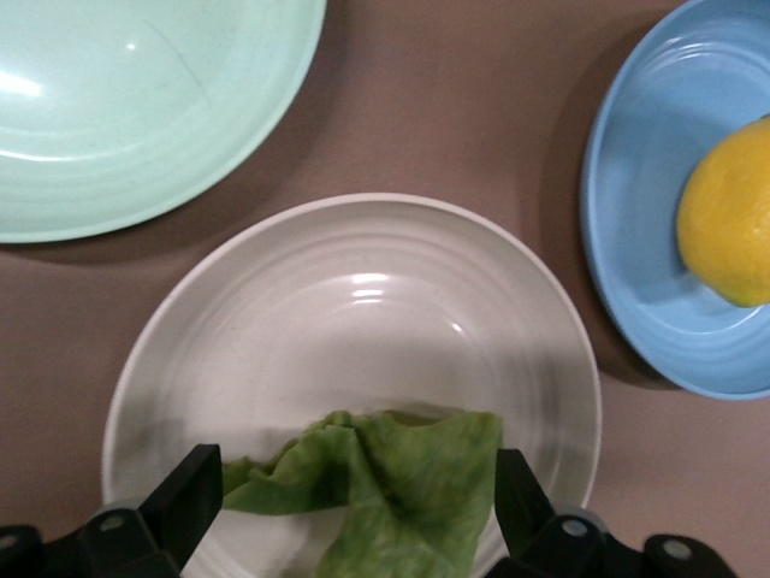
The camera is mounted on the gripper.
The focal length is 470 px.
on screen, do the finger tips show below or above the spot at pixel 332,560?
above

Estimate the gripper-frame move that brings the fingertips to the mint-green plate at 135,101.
left 7.9cm; up 13.0cm; forward 1.1cm

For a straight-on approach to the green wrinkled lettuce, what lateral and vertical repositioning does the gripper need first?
right 2.1cm; down 1.3cm

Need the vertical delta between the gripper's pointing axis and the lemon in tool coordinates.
up 9.2cm

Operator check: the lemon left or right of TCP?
right

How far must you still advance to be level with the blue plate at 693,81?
8.1cm

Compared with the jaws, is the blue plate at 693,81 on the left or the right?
right

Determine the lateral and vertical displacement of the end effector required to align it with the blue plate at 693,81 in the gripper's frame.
right 16.2cm; up 16.2cm

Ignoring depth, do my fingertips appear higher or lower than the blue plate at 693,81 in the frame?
lower

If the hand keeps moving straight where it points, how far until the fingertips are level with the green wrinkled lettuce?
1.5cm

